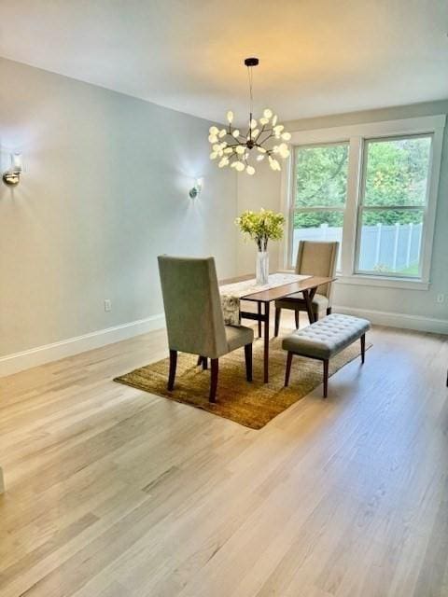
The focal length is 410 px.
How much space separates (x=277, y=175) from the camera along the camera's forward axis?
19.0ft

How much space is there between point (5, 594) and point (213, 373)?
1703 millimetres

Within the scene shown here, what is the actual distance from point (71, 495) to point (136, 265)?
2948 millimetres

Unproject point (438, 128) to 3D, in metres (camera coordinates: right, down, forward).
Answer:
(2.34, -1.86, 4.51)

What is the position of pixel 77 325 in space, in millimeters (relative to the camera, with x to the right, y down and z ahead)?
(-1437, 262, 4059)

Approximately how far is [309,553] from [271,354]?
245 cm

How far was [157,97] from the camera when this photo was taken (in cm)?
431

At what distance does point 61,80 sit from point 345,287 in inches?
155

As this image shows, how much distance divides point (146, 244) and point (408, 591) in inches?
155

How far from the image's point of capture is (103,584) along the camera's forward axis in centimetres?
151

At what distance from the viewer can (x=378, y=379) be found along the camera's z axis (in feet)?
11.3

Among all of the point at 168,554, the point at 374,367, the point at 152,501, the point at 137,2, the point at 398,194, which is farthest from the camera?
the point at 398,194

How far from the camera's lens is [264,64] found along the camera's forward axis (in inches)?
131

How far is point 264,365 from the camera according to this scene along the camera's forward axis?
3.36m

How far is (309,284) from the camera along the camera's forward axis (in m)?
3.96

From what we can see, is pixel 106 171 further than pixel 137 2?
Yes

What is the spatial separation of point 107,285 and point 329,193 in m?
3.10

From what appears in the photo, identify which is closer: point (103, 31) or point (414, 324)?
point (103, 31)

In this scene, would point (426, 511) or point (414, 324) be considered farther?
point (414, 324)

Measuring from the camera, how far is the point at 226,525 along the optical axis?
1.81 metres

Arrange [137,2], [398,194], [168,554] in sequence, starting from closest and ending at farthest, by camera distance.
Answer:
[168,554]
[137,2]
[398,194]

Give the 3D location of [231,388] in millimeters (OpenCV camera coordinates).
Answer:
(55, 705, 3230)

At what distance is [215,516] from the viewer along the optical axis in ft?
6.11
